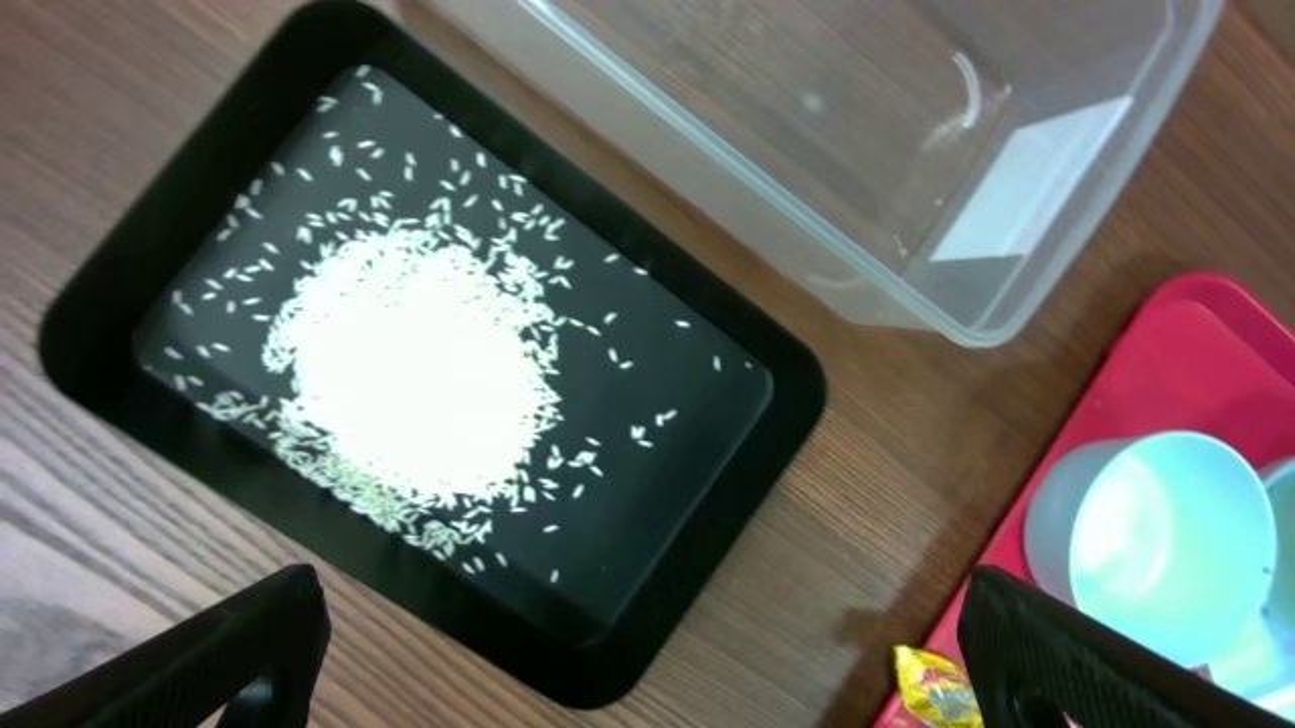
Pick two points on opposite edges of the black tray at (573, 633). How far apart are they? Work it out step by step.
True span ≈ 27.1 cm
Edge pixels: (170, 163), (706, 573)
Span in the image = √((706 − 170)² + (573 − 163)²) = 675 px
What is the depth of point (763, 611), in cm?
33.3
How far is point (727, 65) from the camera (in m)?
0.320
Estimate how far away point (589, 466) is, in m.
0.311
